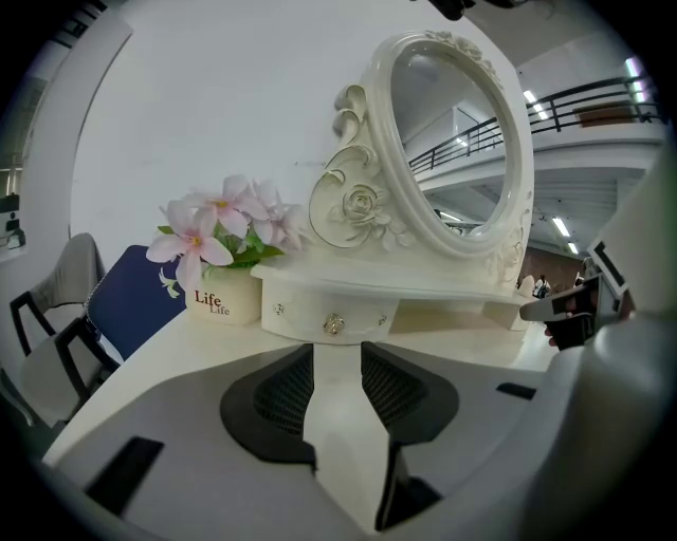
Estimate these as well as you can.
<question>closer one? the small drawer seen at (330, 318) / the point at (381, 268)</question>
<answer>small drawer seen at (330, 318)</answer>
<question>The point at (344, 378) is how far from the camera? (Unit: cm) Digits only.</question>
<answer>14.7</answer>
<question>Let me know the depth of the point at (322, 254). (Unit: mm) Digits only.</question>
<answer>269</answer>
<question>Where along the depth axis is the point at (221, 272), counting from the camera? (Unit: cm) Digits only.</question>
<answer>16.0</answer>
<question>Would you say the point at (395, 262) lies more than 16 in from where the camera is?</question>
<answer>no</answer>
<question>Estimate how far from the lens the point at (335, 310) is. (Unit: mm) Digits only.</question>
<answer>175</answer>
